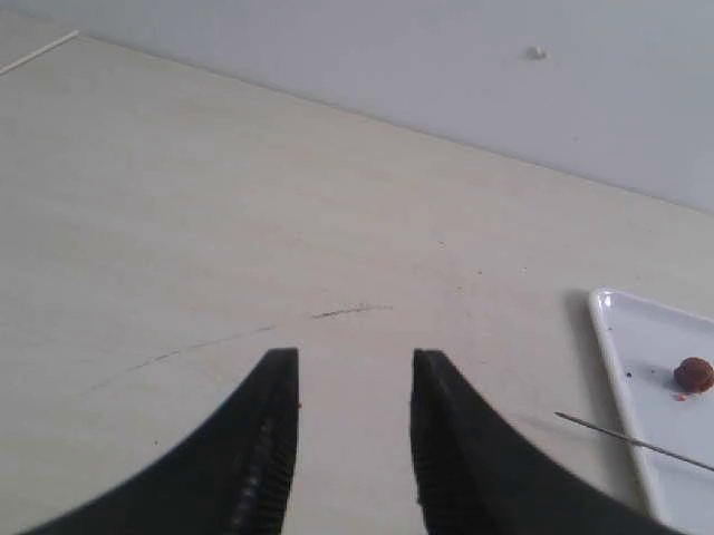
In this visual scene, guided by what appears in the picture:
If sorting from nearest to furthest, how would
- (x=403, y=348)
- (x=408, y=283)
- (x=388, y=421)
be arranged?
(x=388, y=421) → (x=403, y=348) → (x=408, y=283)

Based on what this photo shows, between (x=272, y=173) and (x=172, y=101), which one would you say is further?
(x=172, y=101)

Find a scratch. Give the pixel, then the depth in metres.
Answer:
[347,311], 0.390 metres

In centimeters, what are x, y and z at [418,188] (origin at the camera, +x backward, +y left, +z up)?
(-56.2, -6.6, 5.5)

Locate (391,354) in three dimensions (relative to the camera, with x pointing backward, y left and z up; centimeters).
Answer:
(-36.7, -2.4, -7.5)

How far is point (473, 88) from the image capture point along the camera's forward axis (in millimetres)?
643

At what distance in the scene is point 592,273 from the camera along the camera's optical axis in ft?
1.688

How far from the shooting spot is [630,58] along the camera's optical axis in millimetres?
603

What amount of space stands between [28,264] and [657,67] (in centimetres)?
62.8

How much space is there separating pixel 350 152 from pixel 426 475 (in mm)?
506

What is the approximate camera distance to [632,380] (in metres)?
0.405

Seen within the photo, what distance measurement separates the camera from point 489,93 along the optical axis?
0.644 m

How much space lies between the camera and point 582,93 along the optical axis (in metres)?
0.631

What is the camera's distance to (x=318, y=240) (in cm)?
44.8

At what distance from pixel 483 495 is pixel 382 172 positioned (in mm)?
514

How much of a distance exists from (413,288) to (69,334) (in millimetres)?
238

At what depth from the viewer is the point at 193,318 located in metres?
0.349

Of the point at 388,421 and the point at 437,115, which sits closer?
the point at 388,421
